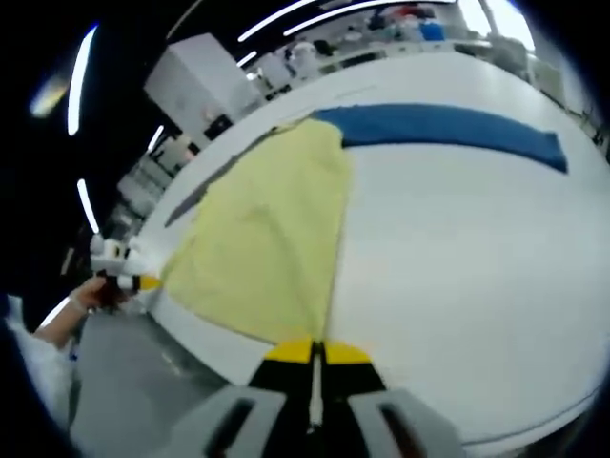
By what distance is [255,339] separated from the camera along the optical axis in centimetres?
14.1

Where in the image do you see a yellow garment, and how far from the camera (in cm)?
(276, 239), 18.9 cm

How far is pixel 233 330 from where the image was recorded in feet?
0.516

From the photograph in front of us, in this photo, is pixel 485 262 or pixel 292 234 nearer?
pixel 485 262

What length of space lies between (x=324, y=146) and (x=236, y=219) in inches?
6.07

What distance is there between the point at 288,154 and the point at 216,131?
272.4cm

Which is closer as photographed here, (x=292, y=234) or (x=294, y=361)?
(x=294, y=361)

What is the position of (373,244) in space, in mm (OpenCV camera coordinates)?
(42, -1, 138)

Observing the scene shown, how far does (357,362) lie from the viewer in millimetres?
83

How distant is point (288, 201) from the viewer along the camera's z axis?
214 millimetres

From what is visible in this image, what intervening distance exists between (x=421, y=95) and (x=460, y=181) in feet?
0.772

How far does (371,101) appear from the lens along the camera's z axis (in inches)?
11.46

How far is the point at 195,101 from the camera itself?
192.7cm

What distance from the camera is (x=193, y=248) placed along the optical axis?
11.47 inches

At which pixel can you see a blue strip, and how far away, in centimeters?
(448, 129), 16.1 centimeters

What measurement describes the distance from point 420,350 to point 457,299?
36 mm

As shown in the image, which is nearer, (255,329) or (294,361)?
(294,361)

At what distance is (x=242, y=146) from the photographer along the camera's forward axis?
0.526m

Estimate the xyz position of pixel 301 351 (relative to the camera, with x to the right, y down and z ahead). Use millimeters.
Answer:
(-6, 55, 93)
